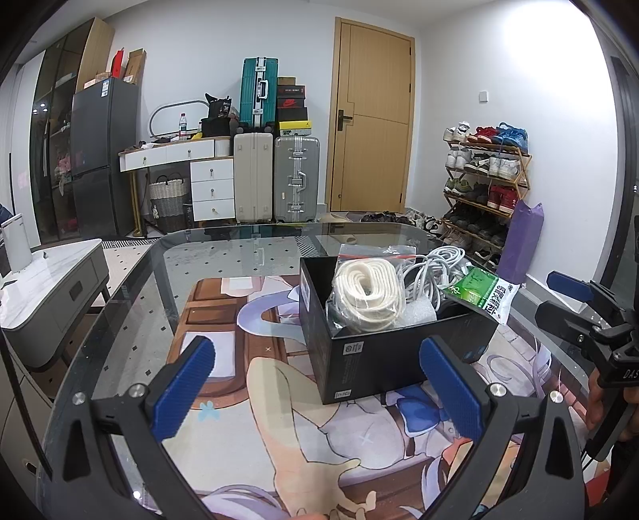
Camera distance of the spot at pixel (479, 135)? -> About 1.20 metres
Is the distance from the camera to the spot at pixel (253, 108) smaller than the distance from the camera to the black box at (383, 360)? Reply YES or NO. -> NO
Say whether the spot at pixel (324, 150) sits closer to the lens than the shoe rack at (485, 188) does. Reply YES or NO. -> NO
